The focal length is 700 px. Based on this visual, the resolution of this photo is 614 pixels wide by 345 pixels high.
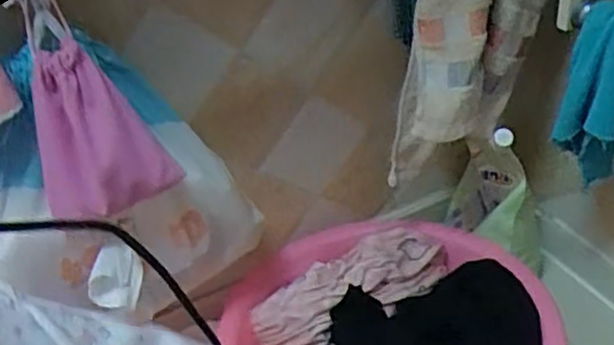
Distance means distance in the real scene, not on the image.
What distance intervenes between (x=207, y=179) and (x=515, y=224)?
342 mm

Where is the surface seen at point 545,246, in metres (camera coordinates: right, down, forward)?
(0.314, 0.097, 0.919)

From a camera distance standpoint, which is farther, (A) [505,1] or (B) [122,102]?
(A) [505,1]

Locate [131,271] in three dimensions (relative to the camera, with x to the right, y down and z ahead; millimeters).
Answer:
(-145, 82, 574)

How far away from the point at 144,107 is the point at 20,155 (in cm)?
10.7

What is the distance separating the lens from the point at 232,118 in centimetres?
73.8

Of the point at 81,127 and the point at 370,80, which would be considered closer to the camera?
the point at 81,127

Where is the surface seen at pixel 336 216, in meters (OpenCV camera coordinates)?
(0.037, 0.056, 0.886)

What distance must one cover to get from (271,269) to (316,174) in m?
0.129

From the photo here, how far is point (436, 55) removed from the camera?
63.7cm

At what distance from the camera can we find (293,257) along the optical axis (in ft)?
2.796

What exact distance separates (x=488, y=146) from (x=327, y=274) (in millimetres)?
218

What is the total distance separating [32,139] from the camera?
544mm

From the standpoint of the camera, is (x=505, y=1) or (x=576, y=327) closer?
(x=505, y=1)

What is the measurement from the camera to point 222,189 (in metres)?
0.640

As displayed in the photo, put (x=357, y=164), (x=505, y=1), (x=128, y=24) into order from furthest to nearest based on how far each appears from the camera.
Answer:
(x=357, y=164)
(x=128, y=24)
(x=505, y=1)

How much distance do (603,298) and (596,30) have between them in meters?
0.395

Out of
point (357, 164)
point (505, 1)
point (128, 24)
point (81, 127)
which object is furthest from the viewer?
point (357, 164)

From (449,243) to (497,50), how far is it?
256mm

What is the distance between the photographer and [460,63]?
2.053 ft

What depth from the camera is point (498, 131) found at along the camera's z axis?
69.1cm

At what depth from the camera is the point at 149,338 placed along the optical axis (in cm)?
33.5

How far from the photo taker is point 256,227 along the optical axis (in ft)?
2.262
